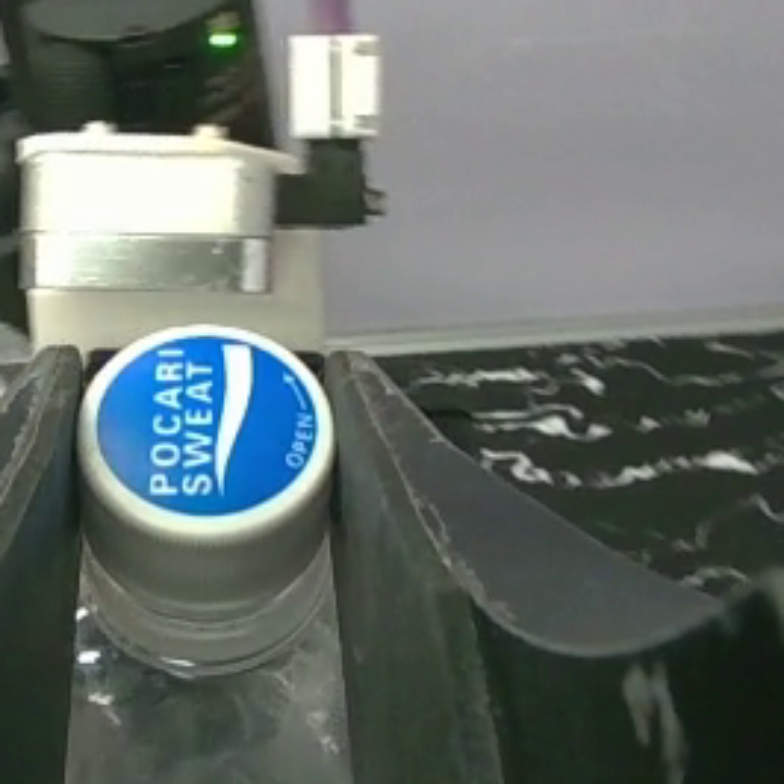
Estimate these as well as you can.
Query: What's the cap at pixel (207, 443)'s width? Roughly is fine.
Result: 1 inch
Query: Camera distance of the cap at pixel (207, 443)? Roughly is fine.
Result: 5 inches
